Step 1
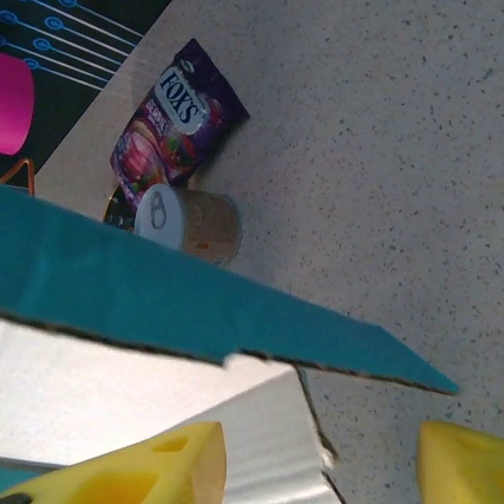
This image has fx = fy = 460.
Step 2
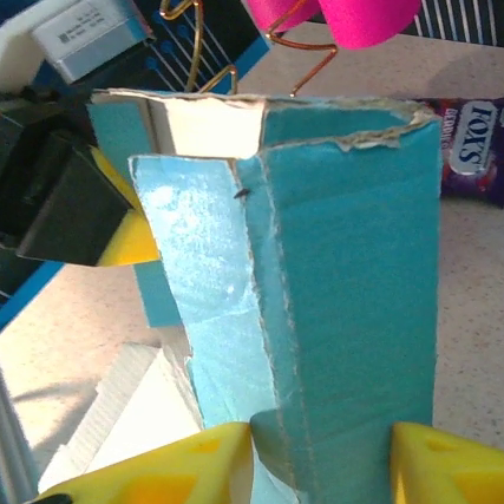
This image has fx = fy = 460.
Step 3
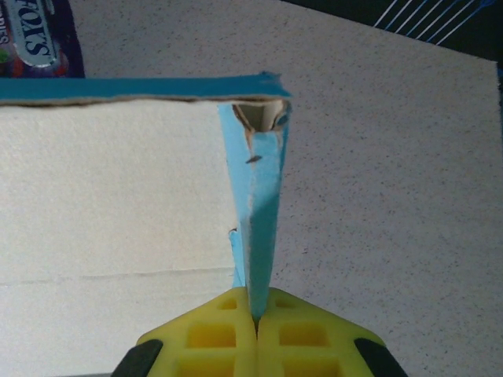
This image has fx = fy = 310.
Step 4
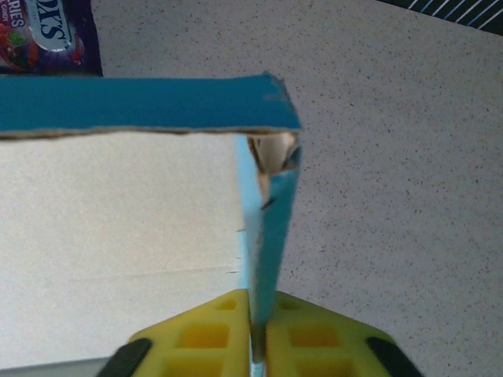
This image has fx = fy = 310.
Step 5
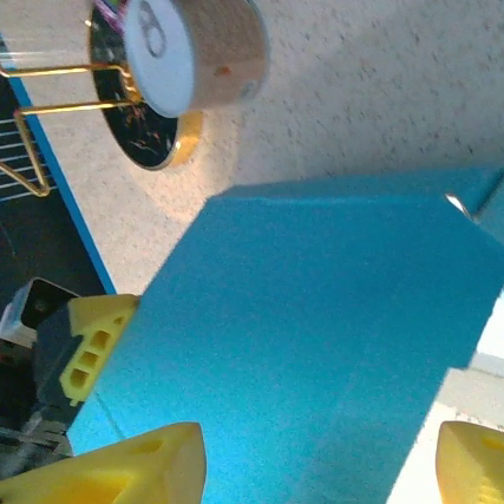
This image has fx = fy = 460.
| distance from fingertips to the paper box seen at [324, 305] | 6 centimeters |
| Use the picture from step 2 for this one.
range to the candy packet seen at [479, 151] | 43 centimeters |
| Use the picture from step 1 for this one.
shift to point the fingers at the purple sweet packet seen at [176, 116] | left 13 centimeters / up 1 centimeter |
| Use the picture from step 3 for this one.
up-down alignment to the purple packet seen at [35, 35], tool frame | up 8 centimeters |
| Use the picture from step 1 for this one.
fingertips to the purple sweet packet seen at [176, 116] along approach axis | 38 centimeters |
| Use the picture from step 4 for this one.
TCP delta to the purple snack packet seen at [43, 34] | left 21 centimeters / up 8 centimeters / forward 27 centimeters |
